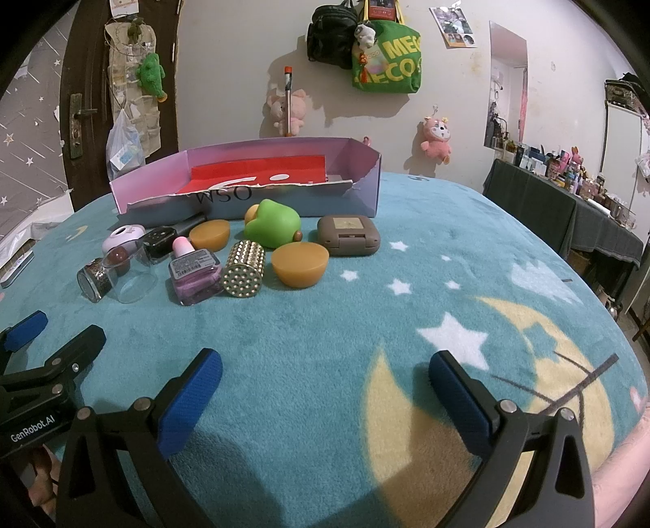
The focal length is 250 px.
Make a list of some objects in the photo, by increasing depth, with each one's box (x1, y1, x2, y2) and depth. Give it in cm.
- purple nail polish bottle: [169, 237, 223, 306], 13.7 cm
- gold studded cylinder: [222, 240, 265, 298], 14.2 cm
- orange half-round object: [271, 242, 329, 288], 15.0 cm
- brown plastic case: [317, 214, 380, 256], 18.1 cm
- green toy: [244, 199, 302, 249], 18.2 cm
- orange half-round object: [189, 220, 230, 252], 18.6 cm
- pink cardboard box: [110, 137, 381, 227], 27.6 cm
- pink plush toy: [266, 89, 307, 136], 94.6 cm
- pink plush toy: [420, 117, 451, 164], 96.4 cm

